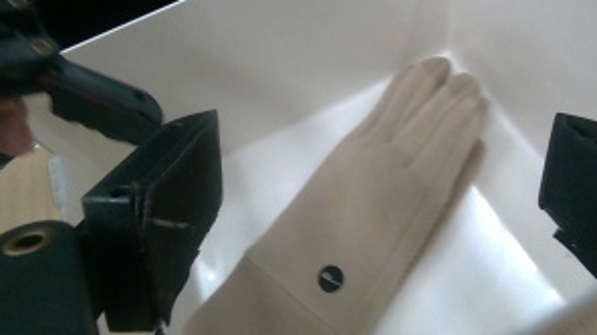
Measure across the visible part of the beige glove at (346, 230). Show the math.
Physical size ≈ 8.1 cm
Endpoints: (301, 192), (403, 277)
Apparent size = √((403 - 301)² + (277 - 192)²) = 133 px
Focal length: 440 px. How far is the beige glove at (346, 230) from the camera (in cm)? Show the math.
Depth = focal length · physical size / apparent size = 440 · 8.1 / 133 = 26.8 cm
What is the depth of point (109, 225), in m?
0.064
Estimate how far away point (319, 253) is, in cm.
26.0
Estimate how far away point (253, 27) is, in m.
0.267
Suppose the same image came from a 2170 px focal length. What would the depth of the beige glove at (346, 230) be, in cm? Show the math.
Depth = focal length · physical size / apparent size = 2170 · 8.1 / 133 = 132.2 cm
